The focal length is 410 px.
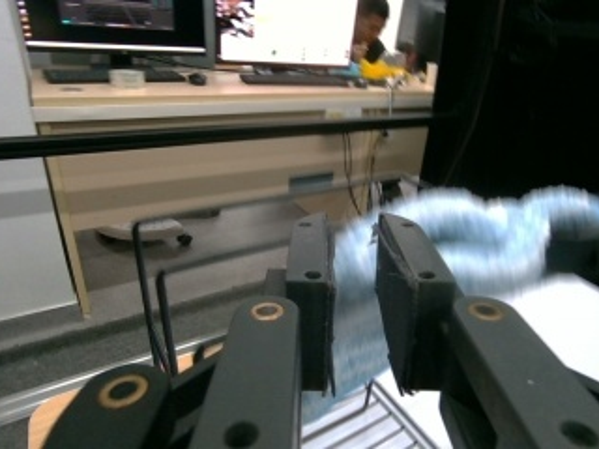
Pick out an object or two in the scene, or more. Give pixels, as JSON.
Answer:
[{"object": "cloth", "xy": [474, 234]}]

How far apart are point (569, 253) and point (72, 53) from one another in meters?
1.642

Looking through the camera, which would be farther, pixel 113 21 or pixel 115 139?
pixel 113 21

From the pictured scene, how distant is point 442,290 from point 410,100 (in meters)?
1.790

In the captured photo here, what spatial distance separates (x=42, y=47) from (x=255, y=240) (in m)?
1.095

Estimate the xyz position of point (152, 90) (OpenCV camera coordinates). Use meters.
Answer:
(-0.456, -0.417, 1.268)

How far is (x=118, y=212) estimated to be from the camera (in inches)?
52.33

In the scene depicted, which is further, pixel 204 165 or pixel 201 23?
pixel 201 23

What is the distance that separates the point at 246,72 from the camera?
1.692 metres

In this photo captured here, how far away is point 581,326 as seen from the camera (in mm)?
574

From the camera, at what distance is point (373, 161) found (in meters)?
1.742

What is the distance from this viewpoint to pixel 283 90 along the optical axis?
1479 mm

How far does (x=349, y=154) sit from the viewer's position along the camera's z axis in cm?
166.7

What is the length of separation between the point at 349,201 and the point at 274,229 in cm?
43.2

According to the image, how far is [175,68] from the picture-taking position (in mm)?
1611

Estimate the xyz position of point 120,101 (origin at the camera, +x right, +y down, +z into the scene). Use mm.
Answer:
(-505, -347, 1154)

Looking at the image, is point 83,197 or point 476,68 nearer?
point 83,197

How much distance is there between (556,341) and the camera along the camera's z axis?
0.543 m
